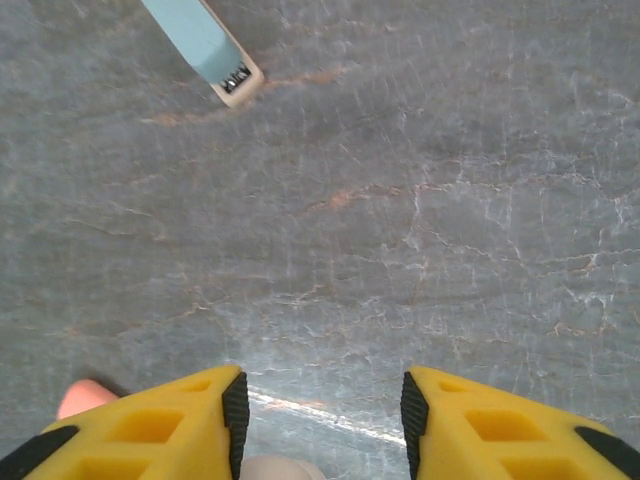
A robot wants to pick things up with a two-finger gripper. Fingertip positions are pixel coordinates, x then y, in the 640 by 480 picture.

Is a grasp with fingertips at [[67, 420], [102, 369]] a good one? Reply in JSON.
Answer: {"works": true}

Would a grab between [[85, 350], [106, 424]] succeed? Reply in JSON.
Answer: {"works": true}

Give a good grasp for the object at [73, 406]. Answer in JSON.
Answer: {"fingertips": [[81, 366], [96, 412]]}

